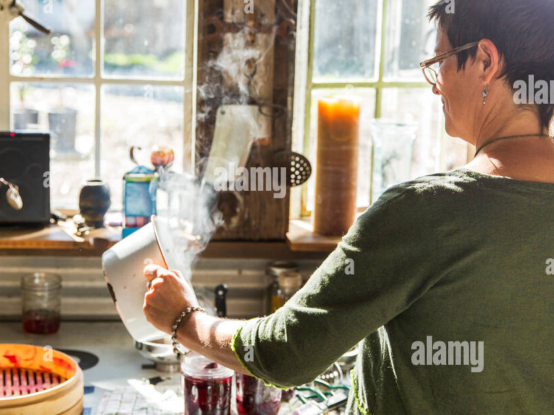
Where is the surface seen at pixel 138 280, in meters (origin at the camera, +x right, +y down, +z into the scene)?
(-0.25, 0.13, 1.50)

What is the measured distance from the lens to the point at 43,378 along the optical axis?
6.11 feet

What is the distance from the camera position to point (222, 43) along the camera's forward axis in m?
2.28

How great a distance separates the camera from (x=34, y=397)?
1632 mm

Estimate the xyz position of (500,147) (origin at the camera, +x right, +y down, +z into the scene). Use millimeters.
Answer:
(309, -83, 1152)

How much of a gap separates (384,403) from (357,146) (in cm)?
120

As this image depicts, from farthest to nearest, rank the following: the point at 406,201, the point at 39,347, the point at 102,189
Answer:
the point at 102,189, the point at 39,347, the point at 406,201

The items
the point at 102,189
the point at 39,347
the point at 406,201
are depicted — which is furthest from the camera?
the point at 102,189

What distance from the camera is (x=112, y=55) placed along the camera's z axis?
96.3 inches

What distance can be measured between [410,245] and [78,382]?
0.97 meters

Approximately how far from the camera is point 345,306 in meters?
1.09

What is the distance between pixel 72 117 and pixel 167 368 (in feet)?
2.85

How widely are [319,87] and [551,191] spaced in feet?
4.88

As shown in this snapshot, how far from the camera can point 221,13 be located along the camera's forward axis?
2.27 meters

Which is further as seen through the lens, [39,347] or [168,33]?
[168,33]

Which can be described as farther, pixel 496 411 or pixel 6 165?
pixel 6 165

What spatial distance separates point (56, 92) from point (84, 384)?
0.95 m

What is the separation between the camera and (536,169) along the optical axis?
111 cm

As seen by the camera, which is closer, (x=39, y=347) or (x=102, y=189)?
(x=39, y=347)

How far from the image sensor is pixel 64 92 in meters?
2.46

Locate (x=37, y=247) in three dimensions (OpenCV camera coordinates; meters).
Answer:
(-0.66, 0.11, 2.24)

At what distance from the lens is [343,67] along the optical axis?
2528 millimetres

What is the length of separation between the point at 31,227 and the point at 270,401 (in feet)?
3.09
